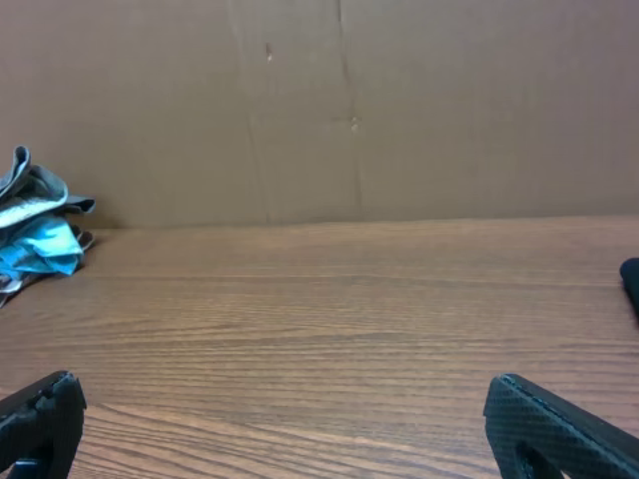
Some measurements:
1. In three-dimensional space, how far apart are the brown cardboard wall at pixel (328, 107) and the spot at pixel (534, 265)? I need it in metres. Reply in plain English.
About 0.323 m apart.
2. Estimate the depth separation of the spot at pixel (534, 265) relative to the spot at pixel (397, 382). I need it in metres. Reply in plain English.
About 0.134 m further away.
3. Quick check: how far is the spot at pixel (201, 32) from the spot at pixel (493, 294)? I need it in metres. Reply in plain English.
approx 0.490 m
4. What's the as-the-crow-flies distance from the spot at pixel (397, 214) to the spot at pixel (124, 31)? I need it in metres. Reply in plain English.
My estimate is 0.473 m.
